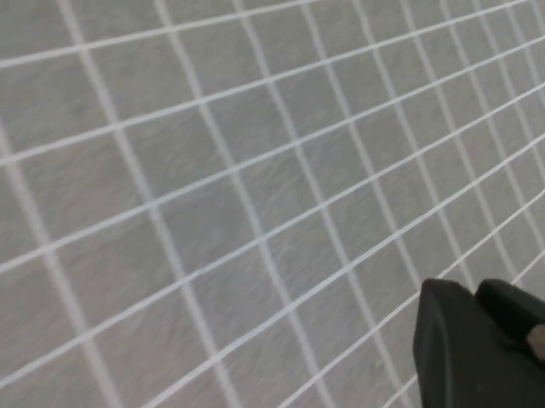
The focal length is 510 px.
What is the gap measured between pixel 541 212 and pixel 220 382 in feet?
1.00

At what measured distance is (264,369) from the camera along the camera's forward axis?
25.3 cm

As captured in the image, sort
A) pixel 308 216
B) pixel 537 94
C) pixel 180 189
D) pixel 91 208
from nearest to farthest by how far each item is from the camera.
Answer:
pixel 91 208, pixel 180 189, pixel 308 216, pixel 537 94

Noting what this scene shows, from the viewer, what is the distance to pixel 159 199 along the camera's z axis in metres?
0.24

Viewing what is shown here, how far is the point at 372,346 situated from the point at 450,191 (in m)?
0.13

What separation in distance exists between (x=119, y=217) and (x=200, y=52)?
10.2 cm

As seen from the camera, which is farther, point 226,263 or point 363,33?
point 363,33

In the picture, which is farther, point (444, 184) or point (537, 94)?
point (537, 94)

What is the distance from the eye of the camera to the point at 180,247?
0.798ft

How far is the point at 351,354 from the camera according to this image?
283 mm

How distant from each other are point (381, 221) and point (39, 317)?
19.8cm

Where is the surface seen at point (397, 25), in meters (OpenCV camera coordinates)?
(0.092, -0.131, 0.367)

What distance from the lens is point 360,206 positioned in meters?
0.31

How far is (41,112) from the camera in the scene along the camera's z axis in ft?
0.73

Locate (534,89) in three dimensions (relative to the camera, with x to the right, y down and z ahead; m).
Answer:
(0.229, -0.104, 0.447)

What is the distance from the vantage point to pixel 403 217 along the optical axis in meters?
0.33

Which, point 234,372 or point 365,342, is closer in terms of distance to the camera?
point 234,372

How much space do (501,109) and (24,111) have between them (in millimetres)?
351

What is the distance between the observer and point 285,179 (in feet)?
0.93

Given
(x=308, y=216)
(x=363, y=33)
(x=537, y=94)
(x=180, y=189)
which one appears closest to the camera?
(x=180, y=189)

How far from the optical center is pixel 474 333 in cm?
8.8

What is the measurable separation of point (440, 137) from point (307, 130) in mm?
118

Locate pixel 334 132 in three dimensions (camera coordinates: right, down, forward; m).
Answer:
(0.041, -0.048, 0.313)
